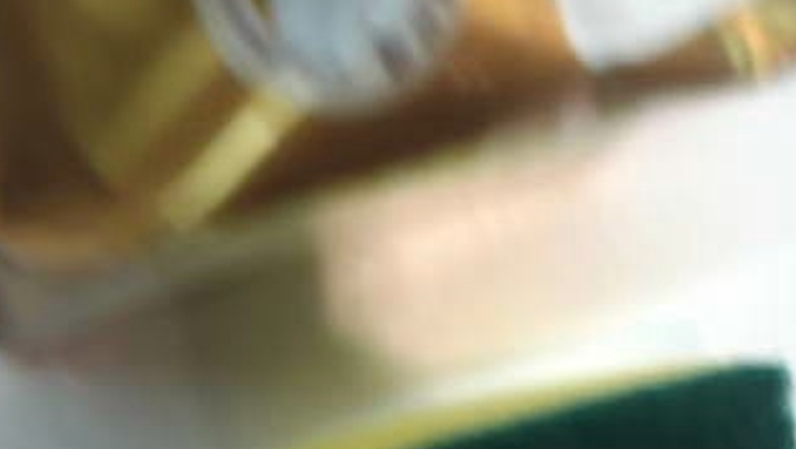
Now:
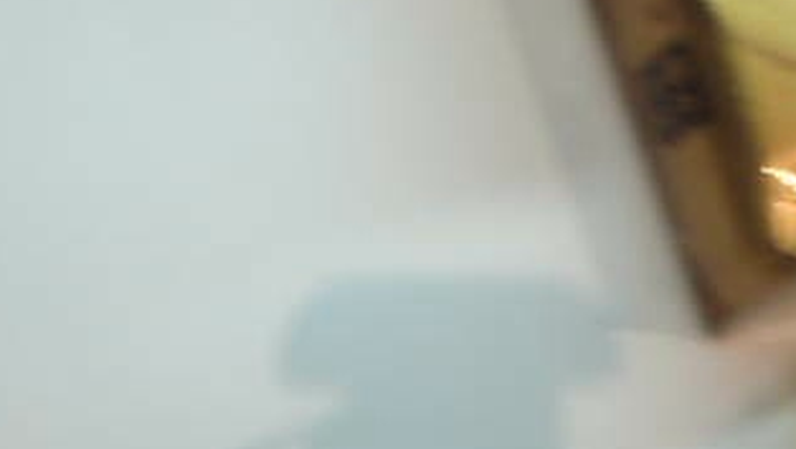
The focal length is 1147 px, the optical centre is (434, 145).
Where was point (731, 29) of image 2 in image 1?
out of view
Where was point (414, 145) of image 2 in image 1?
out of view
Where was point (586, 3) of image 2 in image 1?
out of view
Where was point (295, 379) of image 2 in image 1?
out of view
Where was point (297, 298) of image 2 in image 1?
out of view
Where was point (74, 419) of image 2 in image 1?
out of view
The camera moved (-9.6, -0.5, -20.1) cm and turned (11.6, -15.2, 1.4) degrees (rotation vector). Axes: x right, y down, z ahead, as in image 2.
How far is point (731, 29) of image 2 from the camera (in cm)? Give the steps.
Match in image 1: out of view, so can't triangulate
Estimated depth: about 31.2 cm
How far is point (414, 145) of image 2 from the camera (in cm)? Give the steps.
Match in image 1: out of view, so can't triangulate
Estimated depth: about 34.1 cm
